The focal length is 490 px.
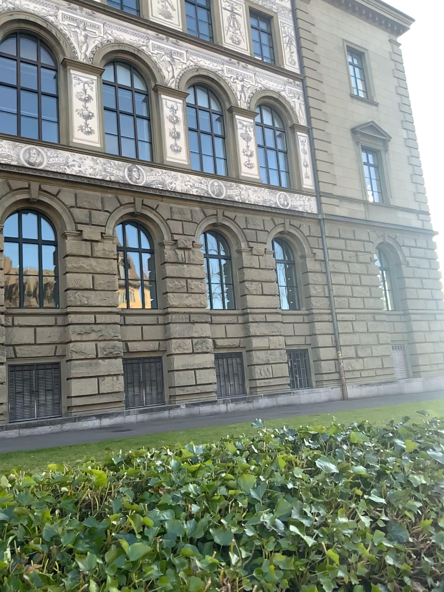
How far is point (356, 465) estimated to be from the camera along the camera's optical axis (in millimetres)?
1615

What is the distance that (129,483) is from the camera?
4.39 feet

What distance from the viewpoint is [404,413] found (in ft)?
7.56

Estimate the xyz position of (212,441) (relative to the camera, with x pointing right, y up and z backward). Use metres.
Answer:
(-0.03, -0.50, -1.63)

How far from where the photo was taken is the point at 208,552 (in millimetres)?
1091

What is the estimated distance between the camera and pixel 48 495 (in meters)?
1.22

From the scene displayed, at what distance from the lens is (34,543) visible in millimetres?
1012

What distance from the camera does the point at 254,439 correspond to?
5.59 feet

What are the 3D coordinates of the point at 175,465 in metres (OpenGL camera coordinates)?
(-0.13, -0.51, -1.43)

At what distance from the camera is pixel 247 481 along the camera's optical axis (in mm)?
1363

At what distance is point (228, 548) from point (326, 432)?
82 cm

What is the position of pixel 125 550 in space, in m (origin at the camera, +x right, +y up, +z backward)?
(-0.20, -0.54, -1.01)

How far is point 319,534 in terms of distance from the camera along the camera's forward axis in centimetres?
121

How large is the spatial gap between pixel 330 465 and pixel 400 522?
0.25 metres
